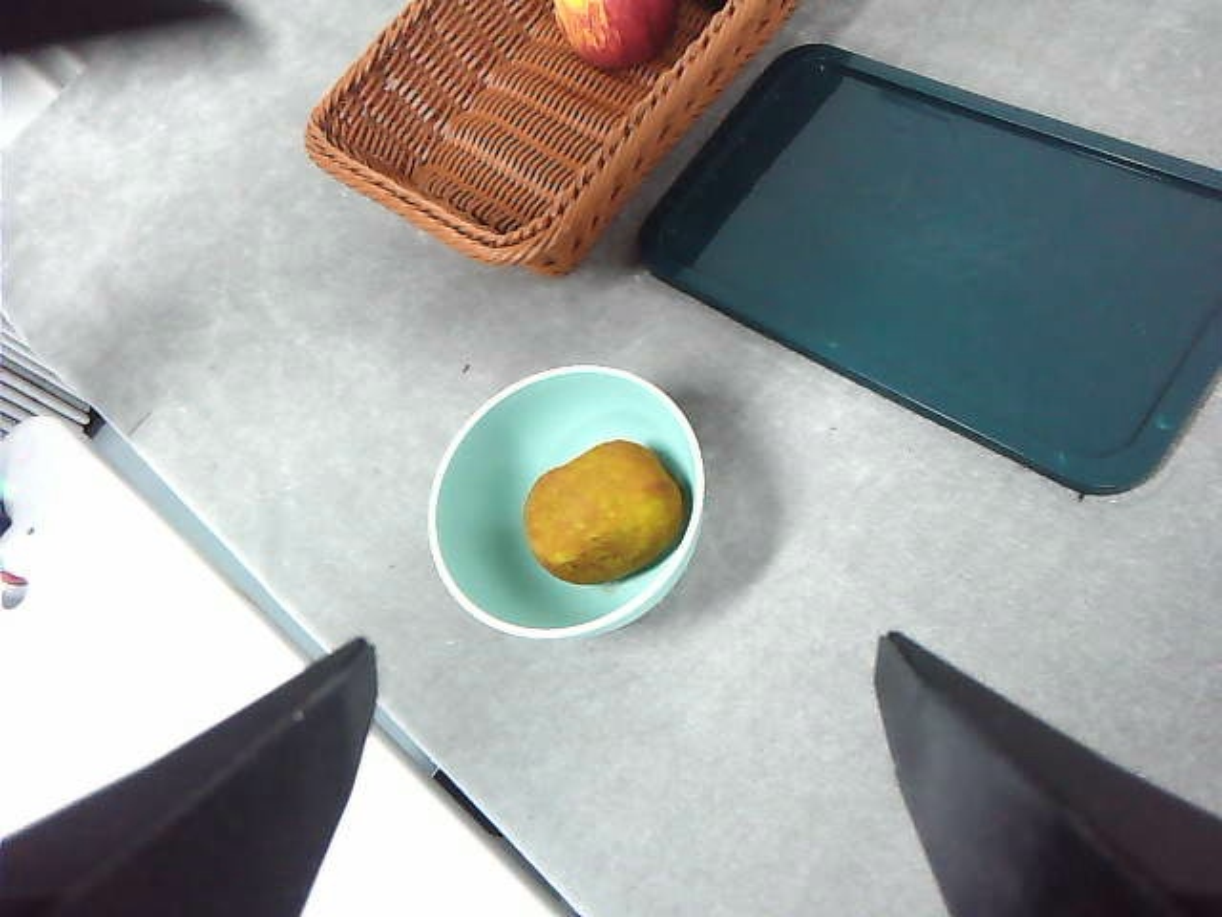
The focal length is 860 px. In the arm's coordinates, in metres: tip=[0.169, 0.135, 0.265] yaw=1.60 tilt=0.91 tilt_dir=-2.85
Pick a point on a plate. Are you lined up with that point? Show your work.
Plate: pixel (955, 251)
Going straight down, the gripper lands at: (823, 825)
Offset right in the picture ~ 0.087 m
Offset up in the picture ~ 0.246 m
Picture right, in the arm's axes = (cos(yaw), sin(yaw)) = (cos(1.60), sin(1.60)) = (-0.029, 1.000)
Picture up, in the arm's axes = (-sin(yaw), cos(yaw)) = (-1.000, -0.029)
Move = offset right * picture right + offset up * picture up = 0.087 * (-0.029, 1.000) + 0.246 * (-1.000, -0.029) = (-0.249, 0.080) m
Target = tip + move = (0.169, 0.135) + (-0.249, 0.080) = (-0.080, 0.215) m
Length of the move = sqrt((-0.249)**2 + 0.080**2) = 0.262 m
Lined up (within 0.02 m)? 0.262 >= 0.02, so no
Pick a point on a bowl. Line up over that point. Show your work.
Bowl: pixel (480, 518)
Going straight down, the gripper lands at: (823, 825)
Offset right in the picture ~ -0.131 m
Offset up in the picture ~ 0.123 m
Picture right, in the arm's axes = (cos(yaw), sin(yaw)) = (cos(1.60), sin(1.60)) = (-0.029, 1.000)
Picture up, in the arm's axes = (-sin(yaw), cos(yaw)) = (-1.000, -0.029)
Move = offset right * picture right + offset up * picture up = -0.131 * (-0.029, 1.000) + 0.123 * (-1.000, -0.029) = (-0.119, -0.135) m
Target = tip + move = (0.169, 0.135) + (-0.119, -0.135) = (0.050, 0.000) m
Length of the move = sqrt((-0.119)**2 + (-0.135)**2) = 0.180 m
Lined up before moving (within 0.02 m)? 0.180 >= 0.02, so no
